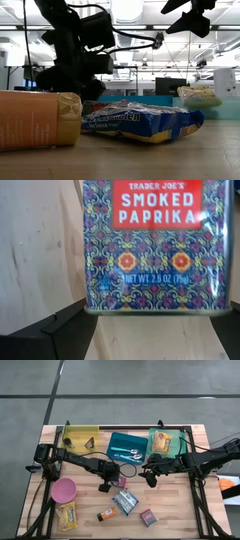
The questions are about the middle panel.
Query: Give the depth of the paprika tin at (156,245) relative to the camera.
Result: 6.5 centimeters
